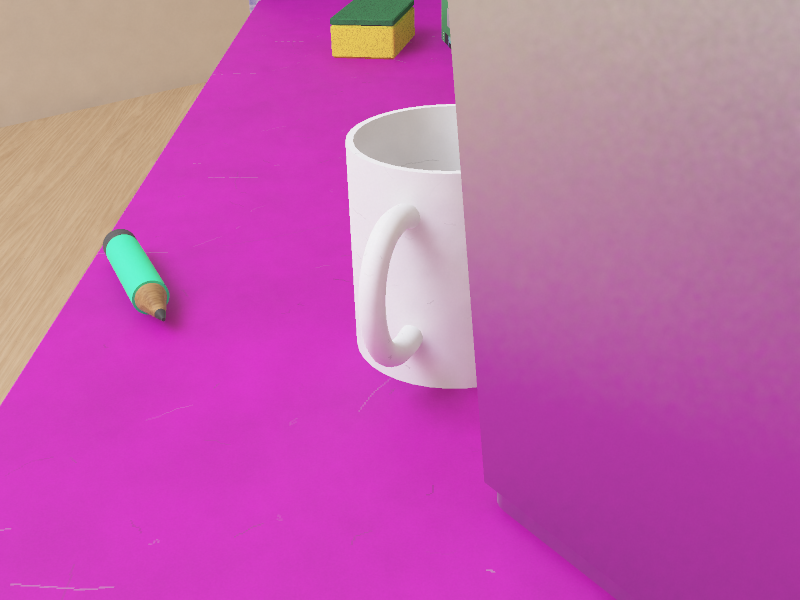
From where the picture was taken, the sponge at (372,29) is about eighty-six centimetres away.
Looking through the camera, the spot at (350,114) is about seventy-four centimetres away.
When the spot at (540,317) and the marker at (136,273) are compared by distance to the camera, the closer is the spot at (540,317).
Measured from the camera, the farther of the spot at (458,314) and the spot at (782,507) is the spot at (458,314).
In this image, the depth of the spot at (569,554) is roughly thirty-one centimetres.
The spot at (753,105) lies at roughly nineteen centimetres from the camera.
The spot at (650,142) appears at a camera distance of twenty-two centimetres.
